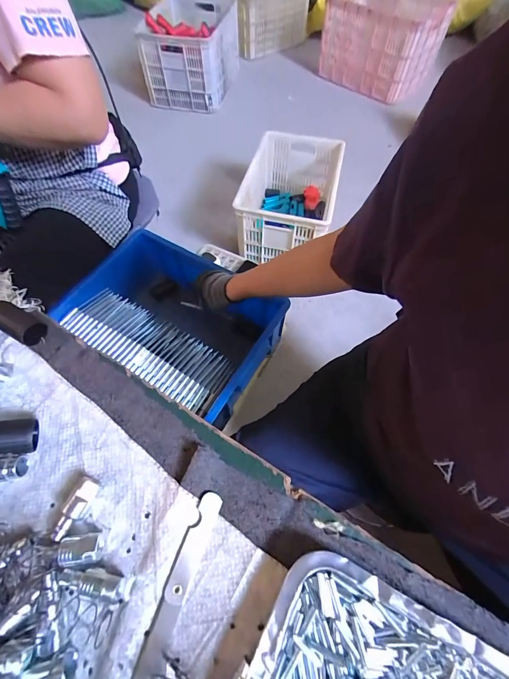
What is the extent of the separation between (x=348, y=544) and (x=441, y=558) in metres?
0.344

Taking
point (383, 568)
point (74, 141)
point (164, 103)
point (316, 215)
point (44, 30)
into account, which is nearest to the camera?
point (383, 568)

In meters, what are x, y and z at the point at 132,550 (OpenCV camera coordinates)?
(-0.110, 0.191, 0.275)

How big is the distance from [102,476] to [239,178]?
1590 millimetres

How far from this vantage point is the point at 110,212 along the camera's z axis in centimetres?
72.4

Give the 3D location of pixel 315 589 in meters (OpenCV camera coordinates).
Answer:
(0.050, 0.205, 0.250)

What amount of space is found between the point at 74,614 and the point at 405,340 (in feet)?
1.195

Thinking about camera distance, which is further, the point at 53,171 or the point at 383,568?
the point at 53,171

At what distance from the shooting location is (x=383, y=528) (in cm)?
52.5

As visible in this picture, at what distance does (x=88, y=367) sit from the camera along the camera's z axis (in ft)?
1.173

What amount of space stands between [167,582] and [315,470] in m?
0.234

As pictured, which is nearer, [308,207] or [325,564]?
[325,564]

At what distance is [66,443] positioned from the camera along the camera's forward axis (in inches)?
12.65

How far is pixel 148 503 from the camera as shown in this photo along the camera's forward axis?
292 millimetres

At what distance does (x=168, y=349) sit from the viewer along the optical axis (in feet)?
2.015

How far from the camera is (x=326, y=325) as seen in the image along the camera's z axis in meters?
1.002

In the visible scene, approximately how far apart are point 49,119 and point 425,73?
7.669ft

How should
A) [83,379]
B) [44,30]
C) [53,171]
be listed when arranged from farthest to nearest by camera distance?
[53,171] → [44,30] → [83,379]

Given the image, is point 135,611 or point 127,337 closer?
point 135,611

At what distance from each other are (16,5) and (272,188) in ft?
3.538

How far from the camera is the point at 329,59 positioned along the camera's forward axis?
191.0 centimetres

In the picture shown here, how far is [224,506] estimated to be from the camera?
0.290m

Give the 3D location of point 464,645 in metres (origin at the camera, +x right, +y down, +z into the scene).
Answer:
(0.155, 0.226, 0.225)
